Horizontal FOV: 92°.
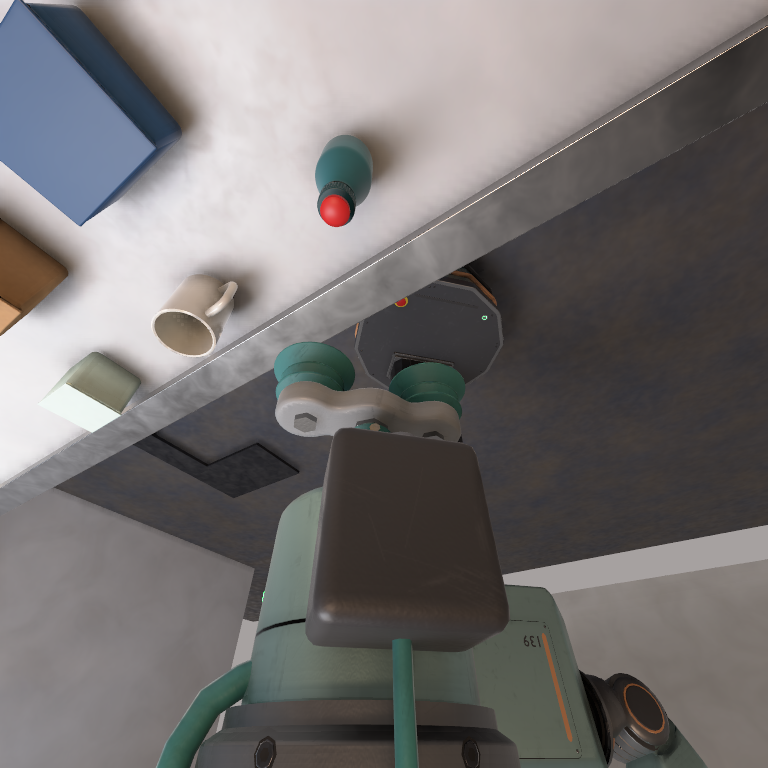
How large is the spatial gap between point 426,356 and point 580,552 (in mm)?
3166

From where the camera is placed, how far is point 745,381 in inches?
74.06

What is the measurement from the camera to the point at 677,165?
3.905ft

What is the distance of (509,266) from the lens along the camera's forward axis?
1438 mm

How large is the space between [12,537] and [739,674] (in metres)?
5.848

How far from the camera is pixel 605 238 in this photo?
4.460ft

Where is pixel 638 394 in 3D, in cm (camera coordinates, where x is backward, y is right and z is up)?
(-195.0, 135.2, -5.6)

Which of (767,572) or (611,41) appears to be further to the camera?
(767,572)

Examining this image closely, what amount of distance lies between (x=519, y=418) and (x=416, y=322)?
3.596 ft

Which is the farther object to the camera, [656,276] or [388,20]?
[656,276]

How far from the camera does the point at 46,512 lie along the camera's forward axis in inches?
100.38

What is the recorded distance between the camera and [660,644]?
11.957 feet

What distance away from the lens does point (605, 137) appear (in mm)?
392

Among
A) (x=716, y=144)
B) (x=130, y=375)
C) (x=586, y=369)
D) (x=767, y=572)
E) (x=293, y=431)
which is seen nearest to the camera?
(x=293, y=431)

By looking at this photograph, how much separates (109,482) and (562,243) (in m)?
3.122

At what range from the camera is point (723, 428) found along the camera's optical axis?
7.065 ft

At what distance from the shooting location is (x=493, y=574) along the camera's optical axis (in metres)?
0.061

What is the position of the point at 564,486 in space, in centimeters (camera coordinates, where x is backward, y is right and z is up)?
(-262.3, 129.0, -73.2)

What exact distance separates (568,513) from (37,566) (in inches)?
148.69

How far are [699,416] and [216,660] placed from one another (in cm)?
401.9

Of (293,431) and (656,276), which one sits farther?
(656,276)

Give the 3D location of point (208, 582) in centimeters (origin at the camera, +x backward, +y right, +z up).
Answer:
(-332.7, -159.0, -179.9)

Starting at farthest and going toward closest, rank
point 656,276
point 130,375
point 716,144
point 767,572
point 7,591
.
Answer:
1. point 767,572
2. point 7,591
3. point 656,276
4. point 716,144
5. point 130,375
